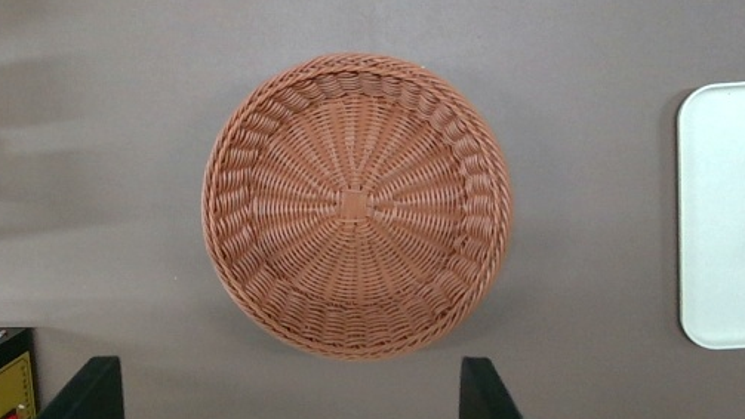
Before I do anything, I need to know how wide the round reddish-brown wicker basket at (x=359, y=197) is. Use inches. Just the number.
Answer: 11.3
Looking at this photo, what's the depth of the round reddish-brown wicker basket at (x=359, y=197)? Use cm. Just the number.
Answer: 57.5
